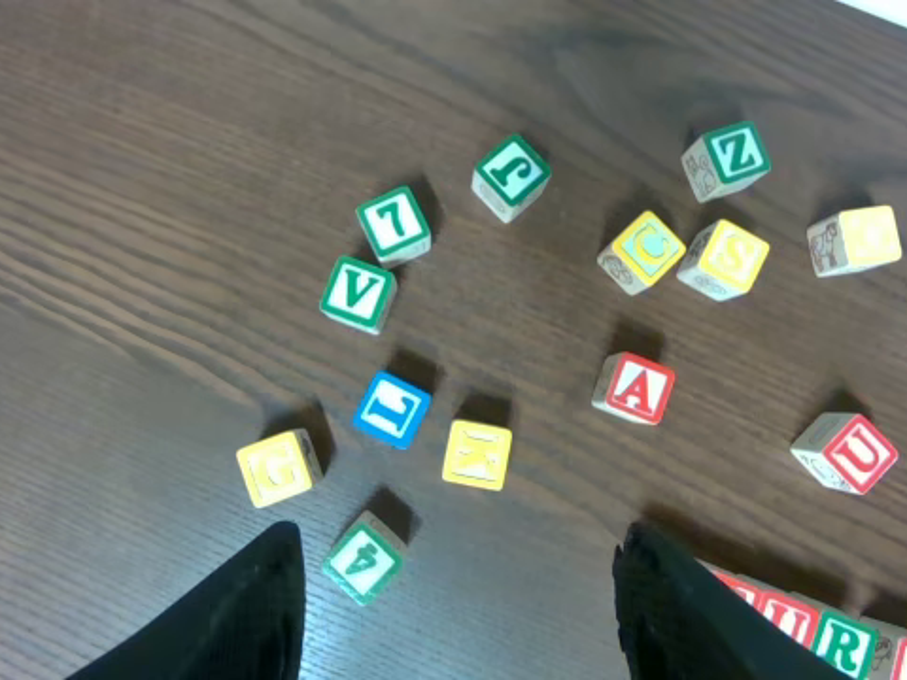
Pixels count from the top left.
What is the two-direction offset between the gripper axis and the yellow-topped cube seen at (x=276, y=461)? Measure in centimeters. Go 8.7 centimeters left and 11.3 centimeters down.
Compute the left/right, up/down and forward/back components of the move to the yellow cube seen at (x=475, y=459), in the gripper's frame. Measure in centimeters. It's 1.0 centimeters right, 11.4 centimeters down and 17.5 centimeters forward in the gripper's frame.
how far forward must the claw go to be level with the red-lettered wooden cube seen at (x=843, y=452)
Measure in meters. About 0.182 meters.
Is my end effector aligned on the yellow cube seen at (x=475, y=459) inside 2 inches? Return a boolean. false
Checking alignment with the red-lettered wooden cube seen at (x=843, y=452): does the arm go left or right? The red-lettered wooden cube seen at (x=843, y=452)? right.
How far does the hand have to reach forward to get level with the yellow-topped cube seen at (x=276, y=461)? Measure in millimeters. Looks like 172 millimeters.
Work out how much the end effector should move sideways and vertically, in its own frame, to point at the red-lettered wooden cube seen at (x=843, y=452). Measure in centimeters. Shift 19.7 centimeters right and 11.5 centimeters down.
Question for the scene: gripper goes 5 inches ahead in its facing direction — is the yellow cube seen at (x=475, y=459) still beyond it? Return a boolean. true
